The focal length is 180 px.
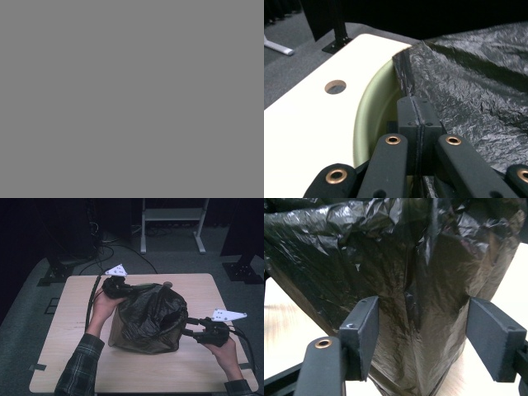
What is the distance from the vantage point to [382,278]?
0.091 metres

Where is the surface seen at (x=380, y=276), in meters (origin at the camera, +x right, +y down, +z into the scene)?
(-0.008, -0.010, 0.091)

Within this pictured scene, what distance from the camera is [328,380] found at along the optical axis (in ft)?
0.170

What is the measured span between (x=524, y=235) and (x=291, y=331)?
1.660m

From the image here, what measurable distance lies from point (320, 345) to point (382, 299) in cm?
4.0

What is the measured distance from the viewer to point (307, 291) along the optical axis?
11.5 centimetres

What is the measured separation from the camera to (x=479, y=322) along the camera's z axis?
8.4 centimetres

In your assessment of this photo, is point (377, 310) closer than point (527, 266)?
Yes

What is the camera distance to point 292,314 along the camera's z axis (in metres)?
0.378

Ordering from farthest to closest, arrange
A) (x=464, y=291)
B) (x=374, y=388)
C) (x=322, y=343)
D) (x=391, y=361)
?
1. (x=374, y=388)
2. (x=391, y=361)
3. (x=464, y=291)
4. (x=322, y=343)

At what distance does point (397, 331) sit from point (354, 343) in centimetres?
4.1

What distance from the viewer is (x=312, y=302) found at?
0.121 m

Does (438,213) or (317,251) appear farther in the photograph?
(317,251)

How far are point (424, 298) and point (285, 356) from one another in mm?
290

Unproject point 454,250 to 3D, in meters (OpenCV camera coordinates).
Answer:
(0.025, -0.020, 0.078)

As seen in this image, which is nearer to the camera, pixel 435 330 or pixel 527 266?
pixel 435 330

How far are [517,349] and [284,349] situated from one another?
0.332m

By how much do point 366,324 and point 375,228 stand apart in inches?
1.61

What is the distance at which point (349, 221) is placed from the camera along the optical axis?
0.082 meters

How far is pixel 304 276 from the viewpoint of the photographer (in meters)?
0.107

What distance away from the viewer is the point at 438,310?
90 mm

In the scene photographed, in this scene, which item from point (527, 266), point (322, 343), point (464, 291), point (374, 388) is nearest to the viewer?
point (322, 343)

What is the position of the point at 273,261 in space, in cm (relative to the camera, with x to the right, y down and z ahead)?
(-6.8, -2.0, 10.6)
